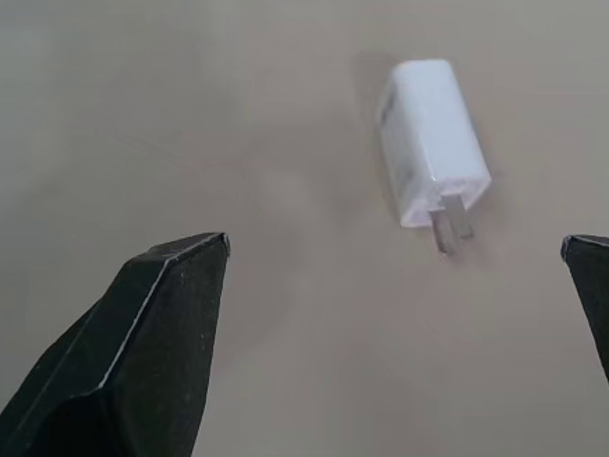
Operator: How far back from the lens is the spot at pixel x=328, y=211?
Robot: 8.1 in.
Operator: Depth estimate for the spot at pixel x=232, y=138, please.
Robot: 8.3 in.
Operator: Tell me the distance between the camera and the spot at pixel x=363, y=119.
Robot: 8.8 in.
Operator: distance from camera to the spot at pixel x=337, y=219?
Robot: 8.1 in.
Operator: Compute the depth of the spot at pixel x=225, y=208 in camera coordinates.
Robot: 7.8 in.
Operator: The spot at pixel x=202, y=165 — depth?
Robot: 8.0 in.
Operator: In the actual world, the spot at pixel x=351, y=99 is how far from the spot at pixel x=328, y=211?
Robot: 2.0 in.
Operator: Depth to the spot at pixel x=351, y=99, please.
Robot: 8.9 in.
